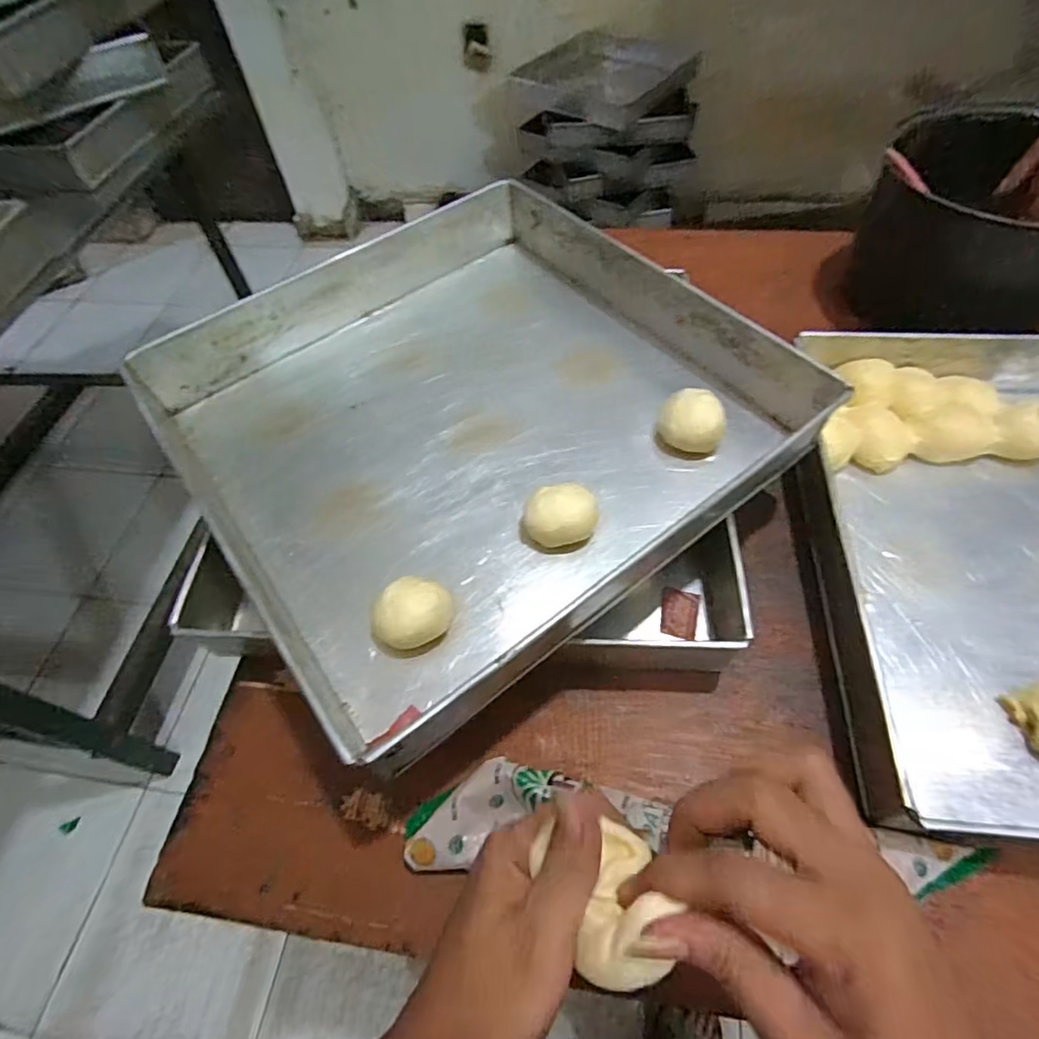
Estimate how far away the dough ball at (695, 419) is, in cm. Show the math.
Edges: (655, 423), (726, 423)
Real span ≈ 5.6 cm
Span in pixels = 726 - 655 = 71 px
Focal length ≈ 570 px
Distance from the camera = focal length × real span / span in pixels = 570 × 5.6 / 71 = 45.0 cm
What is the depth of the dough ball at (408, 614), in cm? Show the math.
Edges: (371, 614), (455, 614)
Real span ≈ 5.5 cm
Span in pixels = 455 - 371 = 84 px
Distance from the camera = focal length × real span / span in pixels = 570 × 5.5 / 84 = 37.3 cm
